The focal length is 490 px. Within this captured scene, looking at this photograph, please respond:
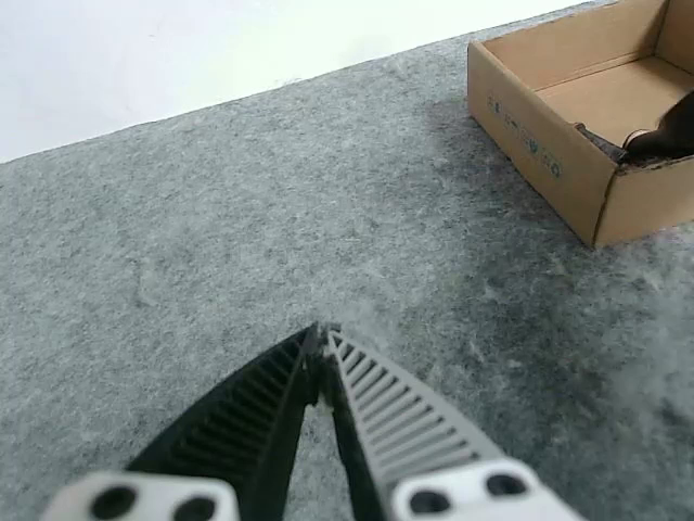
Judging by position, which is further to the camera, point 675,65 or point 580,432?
point 675,65

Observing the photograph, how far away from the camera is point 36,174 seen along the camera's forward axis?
1.379ft

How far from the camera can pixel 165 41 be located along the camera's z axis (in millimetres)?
425

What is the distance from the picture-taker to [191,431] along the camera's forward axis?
0.301ft

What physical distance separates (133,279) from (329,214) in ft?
0.41

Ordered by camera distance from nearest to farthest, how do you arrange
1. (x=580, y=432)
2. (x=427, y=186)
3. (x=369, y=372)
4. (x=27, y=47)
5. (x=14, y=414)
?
(x=369, y=372)
(x=580, y=432)
(x=14, y=414)
(x=427, y=186)
(x=27, y=47)

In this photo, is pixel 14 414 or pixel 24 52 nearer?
pixel 14 414

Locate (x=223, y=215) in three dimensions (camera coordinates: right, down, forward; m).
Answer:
(-0.083, -0.032, 0.332)

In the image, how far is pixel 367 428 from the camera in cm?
9.4

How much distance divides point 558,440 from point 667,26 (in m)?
0.33

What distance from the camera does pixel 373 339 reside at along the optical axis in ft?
0.79

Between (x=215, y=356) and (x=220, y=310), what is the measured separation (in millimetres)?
30

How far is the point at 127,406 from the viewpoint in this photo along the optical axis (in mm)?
234

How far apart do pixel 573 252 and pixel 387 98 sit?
0.720 feet

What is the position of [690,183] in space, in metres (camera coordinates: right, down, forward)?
(0.166, -0.038, 0.236)

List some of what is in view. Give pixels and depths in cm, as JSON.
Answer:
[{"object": "cardboard box", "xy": [542, 141], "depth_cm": 27.8}]

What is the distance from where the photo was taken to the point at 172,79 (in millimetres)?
444

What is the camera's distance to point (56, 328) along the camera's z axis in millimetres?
282
